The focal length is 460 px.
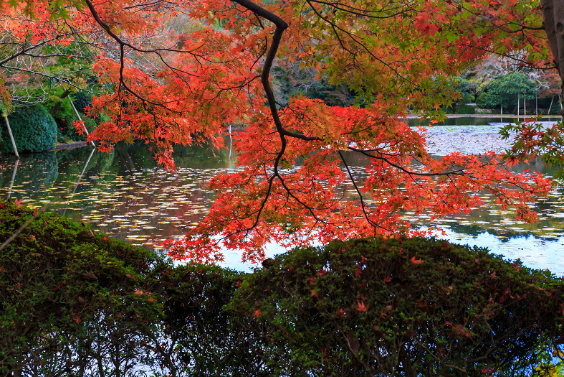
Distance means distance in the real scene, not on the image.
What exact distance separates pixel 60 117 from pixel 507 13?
2468 centimetres

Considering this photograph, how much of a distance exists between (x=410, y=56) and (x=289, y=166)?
5.18 feet

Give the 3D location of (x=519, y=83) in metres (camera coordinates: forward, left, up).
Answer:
(40.63, -20.81, 9.18)

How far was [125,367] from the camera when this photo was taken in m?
2.60

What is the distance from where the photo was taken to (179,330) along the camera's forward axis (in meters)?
2.76

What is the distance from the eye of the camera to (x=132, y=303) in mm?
2465

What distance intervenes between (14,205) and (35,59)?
49.0 ft

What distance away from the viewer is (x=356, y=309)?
217 centimetres

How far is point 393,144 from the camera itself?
464 cm

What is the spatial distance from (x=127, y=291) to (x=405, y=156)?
3097 mm

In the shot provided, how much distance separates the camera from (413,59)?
4351 mm

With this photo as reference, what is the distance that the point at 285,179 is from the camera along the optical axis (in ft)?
16.6

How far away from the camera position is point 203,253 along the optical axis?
4.77m

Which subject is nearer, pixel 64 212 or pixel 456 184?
pixel 456 184

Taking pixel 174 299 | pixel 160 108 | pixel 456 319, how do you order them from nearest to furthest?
pixel 456 319 < pixel 174 299 < pixel 160 108

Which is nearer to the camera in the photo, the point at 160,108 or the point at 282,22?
the point at 282,22

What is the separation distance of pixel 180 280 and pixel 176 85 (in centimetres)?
258

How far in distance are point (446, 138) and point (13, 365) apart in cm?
2474

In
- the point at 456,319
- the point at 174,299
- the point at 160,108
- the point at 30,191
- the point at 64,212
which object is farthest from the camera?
the point at 30,191

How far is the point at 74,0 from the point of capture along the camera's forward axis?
3678 mm

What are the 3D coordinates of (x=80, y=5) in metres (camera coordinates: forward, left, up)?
(3.60, 1.57, 1.42)

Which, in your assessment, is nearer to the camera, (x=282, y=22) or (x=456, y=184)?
(x=282, y=22)

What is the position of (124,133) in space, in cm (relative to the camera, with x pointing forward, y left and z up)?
(565, 192, 67)
